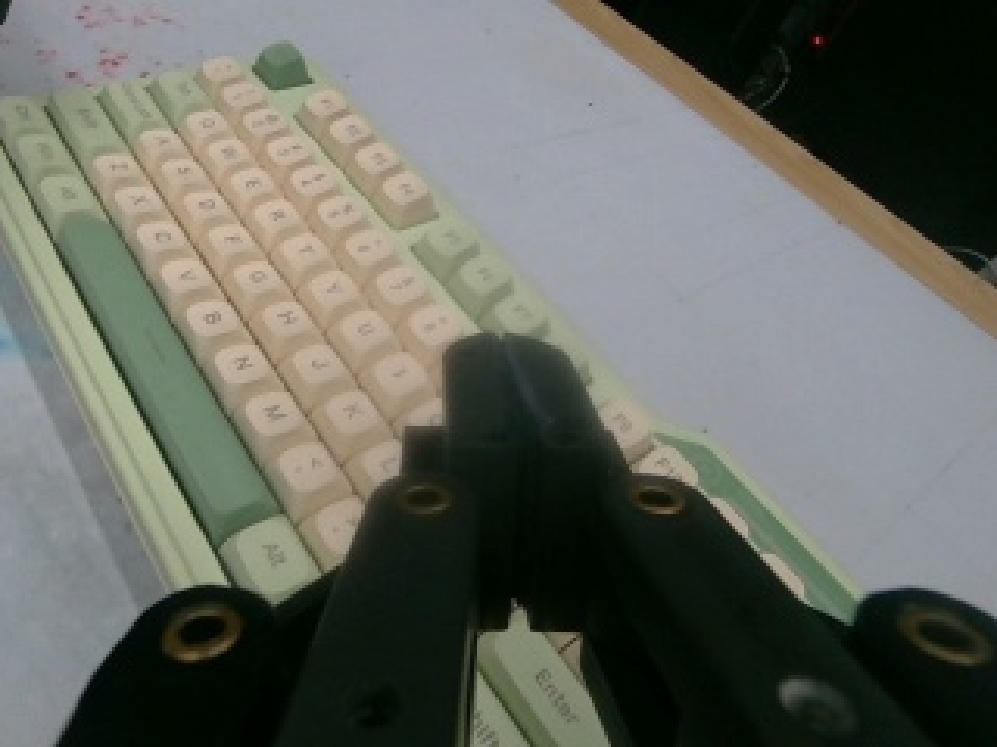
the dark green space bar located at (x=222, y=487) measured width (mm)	16
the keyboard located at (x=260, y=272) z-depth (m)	0.212
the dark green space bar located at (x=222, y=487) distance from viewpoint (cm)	16.6
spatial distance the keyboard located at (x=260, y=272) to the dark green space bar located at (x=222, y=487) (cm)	7.5
